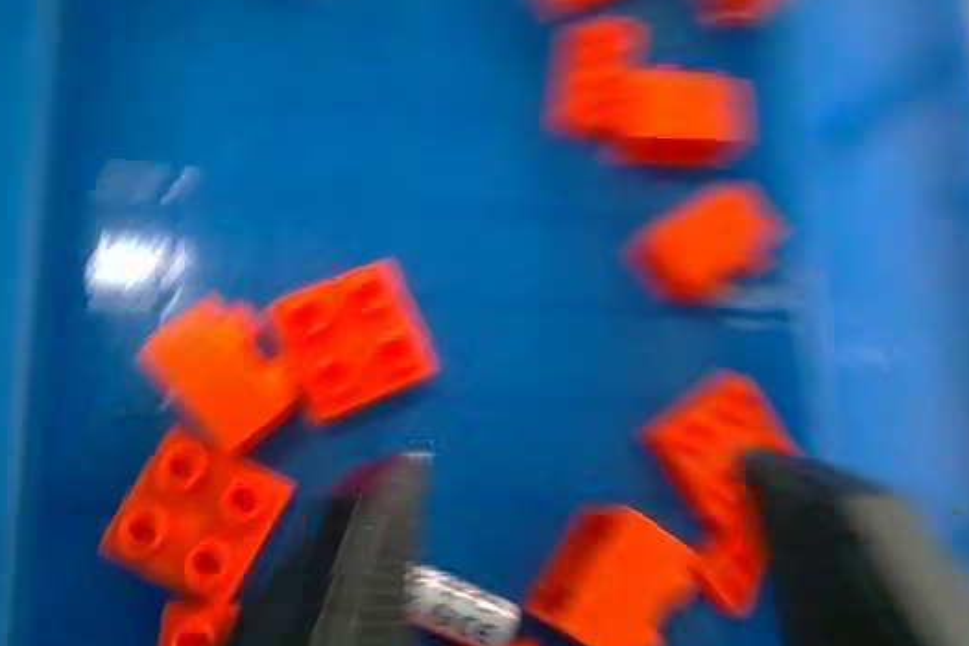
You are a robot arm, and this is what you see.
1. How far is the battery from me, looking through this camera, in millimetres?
About 156 mm.
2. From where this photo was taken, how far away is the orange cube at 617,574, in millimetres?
The orange cube at 617,574 sits about 152 mm away.
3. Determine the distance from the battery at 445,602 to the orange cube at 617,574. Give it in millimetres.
Somewhere around 37 mm.
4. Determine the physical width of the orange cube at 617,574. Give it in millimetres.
That'd be about 28 mm.
